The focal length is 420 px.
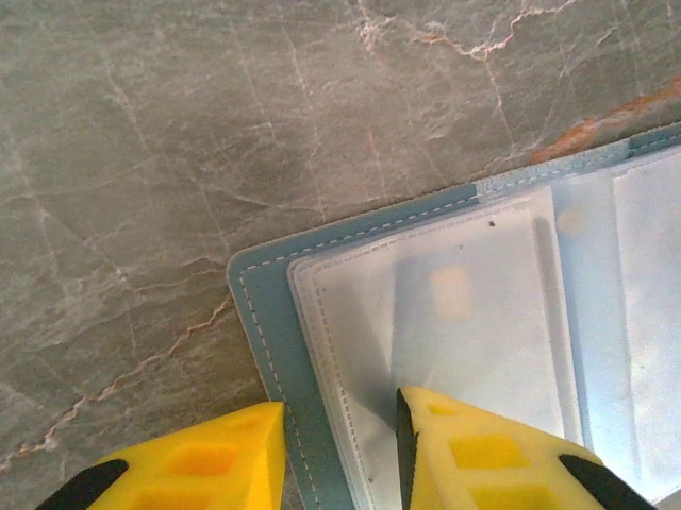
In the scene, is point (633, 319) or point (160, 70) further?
point (633, 319)

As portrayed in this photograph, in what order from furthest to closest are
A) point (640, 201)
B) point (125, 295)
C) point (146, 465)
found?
point (640, 201), point (125, 295), point (146, 465)

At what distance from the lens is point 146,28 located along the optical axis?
77mm

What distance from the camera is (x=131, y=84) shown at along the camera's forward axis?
78 mm

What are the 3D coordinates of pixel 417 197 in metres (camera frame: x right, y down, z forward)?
(0.019, -0.013, 0.095)

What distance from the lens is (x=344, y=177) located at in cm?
9.1

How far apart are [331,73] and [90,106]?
4.6cm

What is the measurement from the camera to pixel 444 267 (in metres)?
0.10

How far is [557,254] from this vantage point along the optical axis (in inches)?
4.02

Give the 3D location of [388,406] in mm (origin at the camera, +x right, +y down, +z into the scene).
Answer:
(13, 35, 98)

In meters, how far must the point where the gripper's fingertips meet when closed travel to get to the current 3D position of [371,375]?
0.01

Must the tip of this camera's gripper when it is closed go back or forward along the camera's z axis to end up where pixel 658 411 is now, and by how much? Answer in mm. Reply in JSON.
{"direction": "forward", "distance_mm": 27}

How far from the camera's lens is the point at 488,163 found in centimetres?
9.8

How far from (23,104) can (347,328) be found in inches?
2.95

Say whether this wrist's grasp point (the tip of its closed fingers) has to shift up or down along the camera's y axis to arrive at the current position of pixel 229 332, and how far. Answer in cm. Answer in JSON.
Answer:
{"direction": "up", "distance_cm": 1.8}

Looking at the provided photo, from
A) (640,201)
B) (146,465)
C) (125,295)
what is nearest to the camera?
(146,465)

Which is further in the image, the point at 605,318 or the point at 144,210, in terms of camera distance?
the point at 605,318

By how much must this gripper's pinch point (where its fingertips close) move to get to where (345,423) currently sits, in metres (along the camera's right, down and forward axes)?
(0.001, 0.004, 0.003)

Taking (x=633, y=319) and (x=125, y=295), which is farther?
(x=633, y=319)

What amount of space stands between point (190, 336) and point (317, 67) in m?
0.06

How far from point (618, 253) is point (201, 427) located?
0.350 feet

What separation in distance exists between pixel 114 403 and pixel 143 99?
0.06m

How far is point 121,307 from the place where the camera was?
0.278ft

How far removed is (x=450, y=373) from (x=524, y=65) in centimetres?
7.4

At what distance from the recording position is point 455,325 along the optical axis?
98 mm

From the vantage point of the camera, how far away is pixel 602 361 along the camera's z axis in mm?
112

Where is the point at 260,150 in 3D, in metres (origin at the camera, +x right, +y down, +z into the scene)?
(-0.015, -0.022, 0.085)
